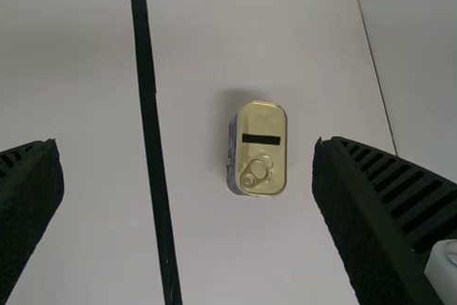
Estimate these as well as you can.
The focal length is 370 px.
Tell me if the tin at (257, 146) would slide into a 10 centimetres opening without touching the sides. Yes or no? Yes
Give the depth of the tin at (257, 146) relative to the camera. 39.2 centimetres
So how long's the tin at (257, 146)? 10.1 centimetres
